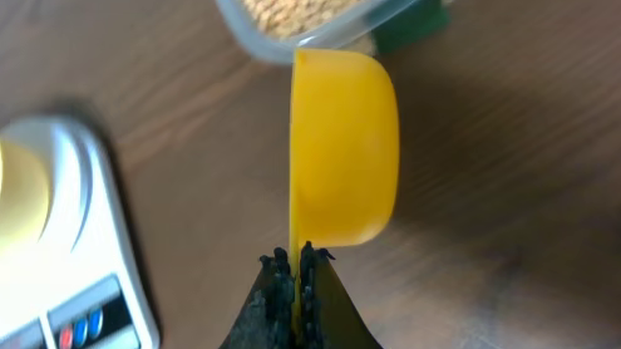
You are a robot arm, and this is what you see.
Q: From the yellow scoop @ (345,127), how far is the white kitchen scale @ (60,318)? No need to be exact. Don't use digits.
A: Two hundred seventy-eight millimetres
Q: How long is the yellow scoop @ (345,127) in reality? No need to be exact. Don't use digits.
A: Fifty-six millimetres
